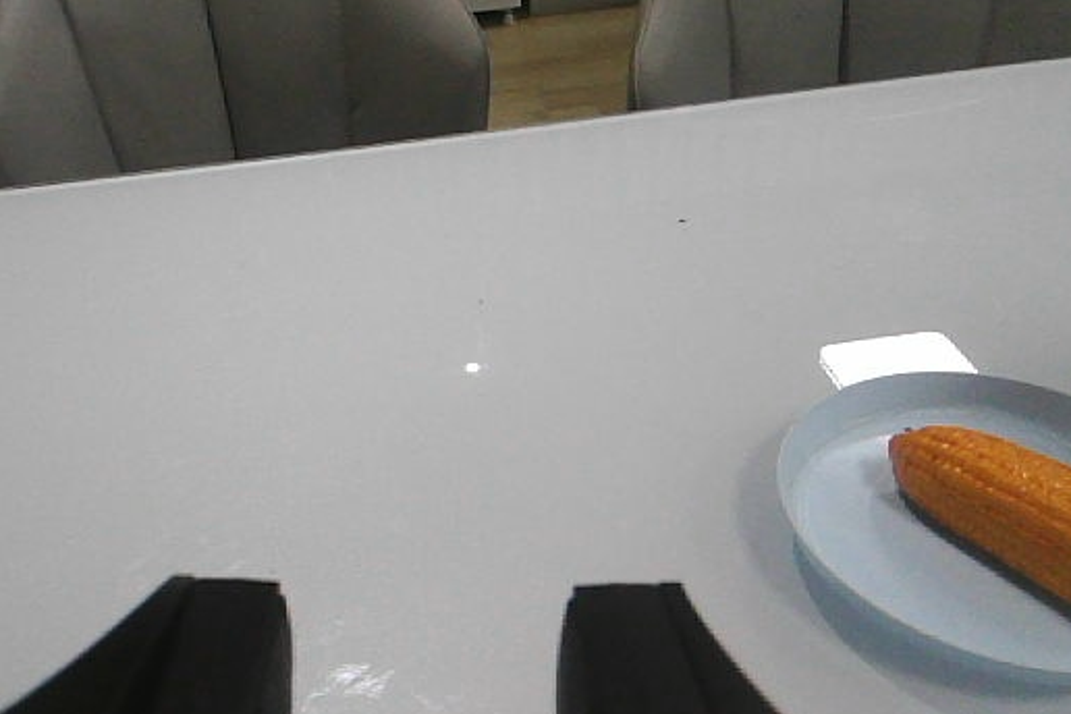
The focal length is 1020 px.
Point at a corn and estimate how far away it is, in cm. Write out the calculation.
Location: (999, 509)
Opposite edges: (978, 553), (1041, 456)
Apparent size = sqrt((1041 - 978)**2 + (553 - 456)**2) = 116 px
Physical size ~ 4.9 cm
Depth = focal length * physical size / apparent size = 1020 * 4.9 / 116 = 43.1 cm
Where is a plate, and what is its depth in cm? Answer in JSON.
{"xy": [854, 536], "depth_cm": 45.8}
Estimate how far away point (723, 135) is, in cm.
79.3
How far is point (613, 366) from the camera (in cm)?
57.3
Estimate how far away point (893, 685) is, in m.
0.400
